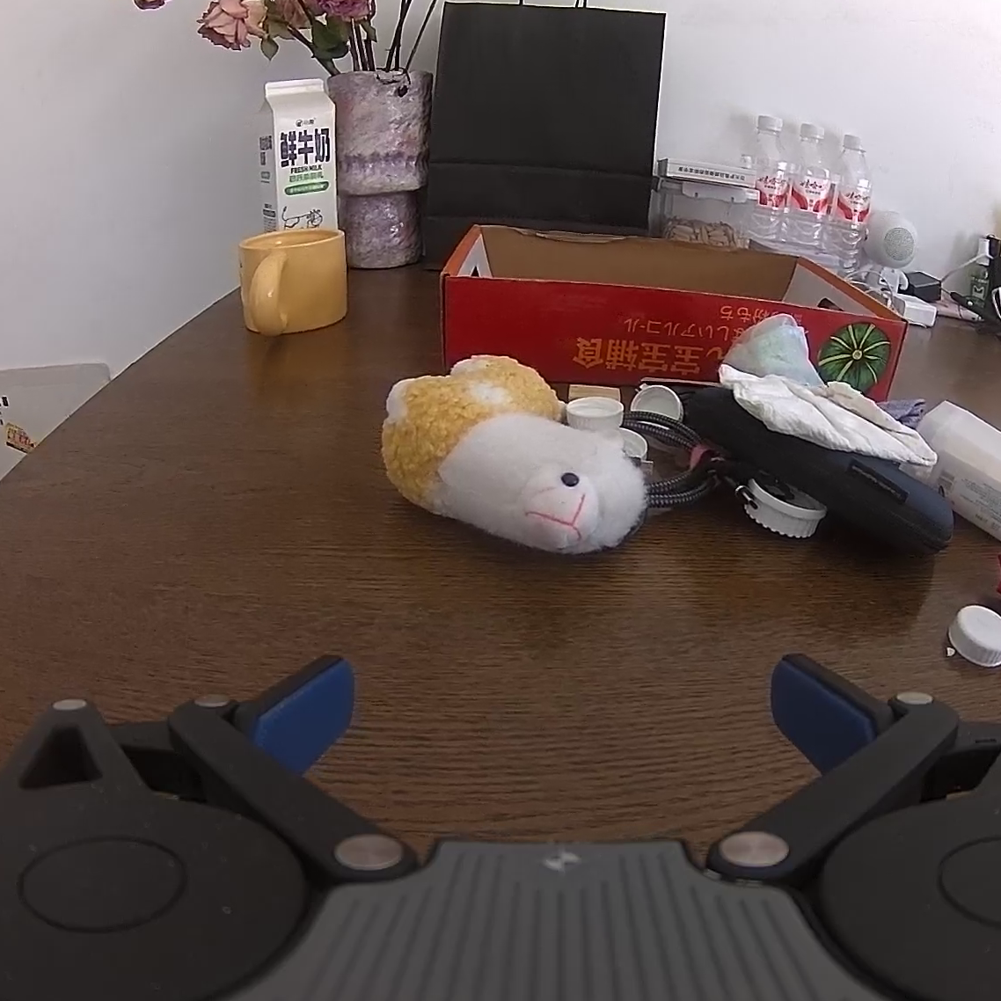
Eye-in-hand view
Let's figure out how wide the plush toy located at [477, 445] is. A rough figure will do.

11 centimetres.

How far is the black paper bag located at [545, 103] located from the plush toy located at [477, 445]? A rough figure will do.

56 centimetres.

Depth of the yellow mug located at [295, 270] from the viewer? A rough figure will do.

48 centimetres.

